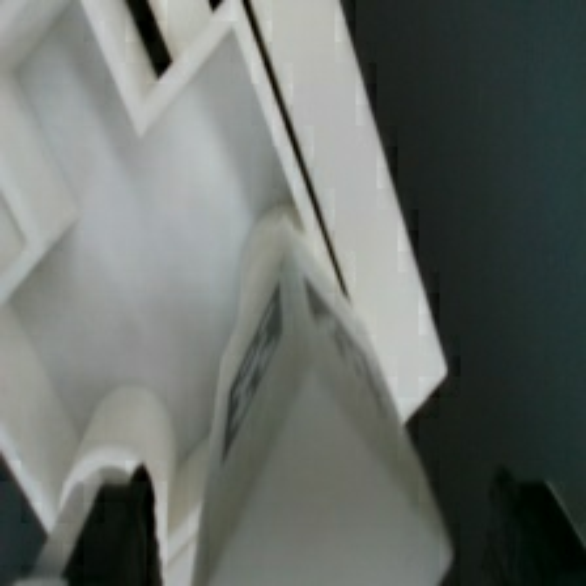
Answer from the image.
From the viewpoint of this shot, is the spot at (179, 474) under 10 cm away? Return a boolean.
false

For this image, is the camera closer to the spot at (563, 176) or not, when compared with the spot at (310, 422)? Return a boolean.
false

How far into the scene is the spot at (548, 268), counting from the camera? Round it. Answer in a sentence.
It's 17 cm away.

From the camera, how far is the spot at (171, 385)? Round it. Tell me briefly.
About 16 cm from the camera.

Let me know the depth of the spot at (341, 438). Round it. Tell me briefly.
Looks like 6 cm.

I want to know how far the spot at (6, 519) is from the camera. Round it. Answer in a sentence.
It's 16 cm away.

